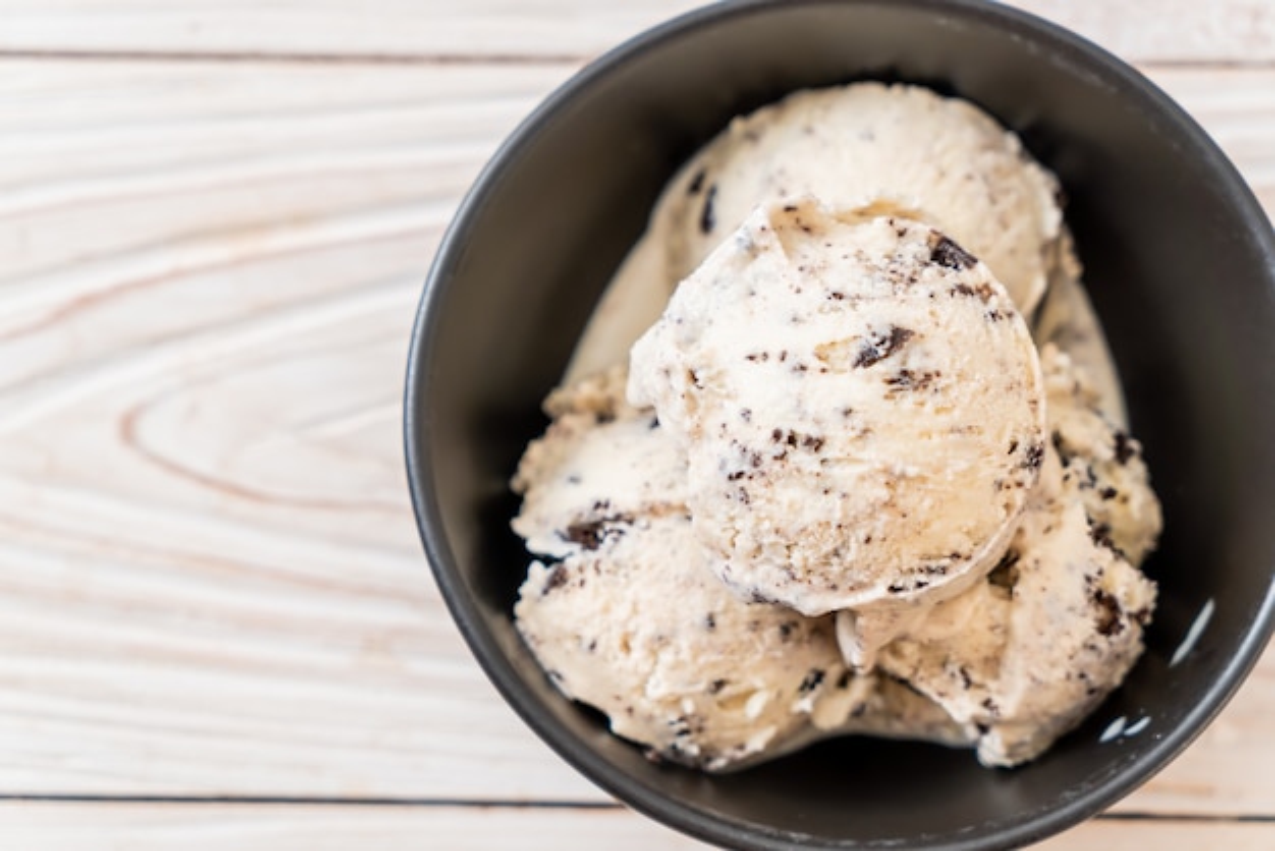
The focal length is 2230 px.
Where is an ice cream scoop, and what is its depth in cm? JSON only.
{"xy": [846, 176], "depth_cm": 32.7}
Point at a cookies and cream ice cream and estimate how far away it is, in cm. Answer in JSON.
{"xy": [844, 450], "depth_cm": 29.2}
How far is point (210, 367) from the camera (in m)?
0.368
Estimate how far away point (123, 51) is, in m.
0.372
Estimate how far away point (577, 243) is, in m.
0.346
